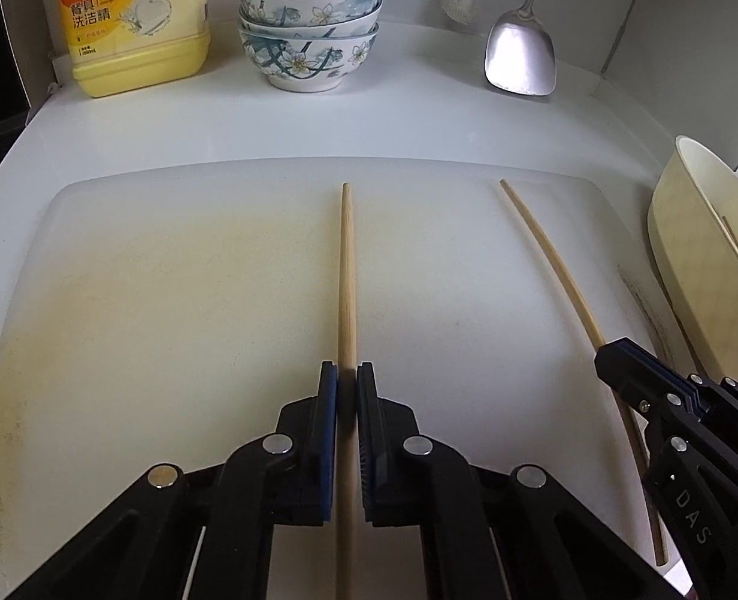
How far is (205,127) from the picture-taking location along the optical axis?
0.738ft

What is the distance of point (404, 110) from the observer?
273 mm

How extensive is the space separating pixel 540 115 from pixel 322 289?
33.0cm

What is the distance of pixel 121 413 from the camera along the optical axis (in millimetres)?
111

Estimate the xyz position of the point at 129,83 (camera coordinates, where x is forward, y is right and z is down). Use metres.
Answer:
(0.238, -0.216, -0.196)

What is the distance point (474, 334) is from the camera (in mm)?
155

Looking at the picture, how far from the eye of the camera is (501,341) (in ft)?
0.508

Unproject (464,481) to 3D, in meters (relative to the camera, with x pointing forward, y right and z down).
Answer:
(0.068, 0.020, 0.038)

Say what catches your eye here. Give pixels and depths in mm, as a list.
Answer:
- cutting board [136,300]: 136 mm

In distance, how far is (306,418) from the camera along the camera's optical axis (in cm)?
9.3

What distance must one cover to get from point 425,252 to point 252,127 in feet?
0.516

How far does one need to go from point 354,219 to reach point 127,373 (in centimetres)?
12.6

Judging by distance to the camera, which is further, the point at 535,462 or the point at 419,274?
the point at 419,274

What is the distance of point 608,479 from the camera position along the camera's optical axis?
0.413 feet

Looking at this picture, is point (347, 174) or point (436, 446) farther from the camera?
point (347, 174)

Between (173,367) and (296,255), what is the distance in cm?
7.3

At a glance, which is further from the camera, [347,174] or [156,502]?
[347,174]

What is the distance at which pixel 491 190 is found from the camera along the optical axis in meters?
0.212
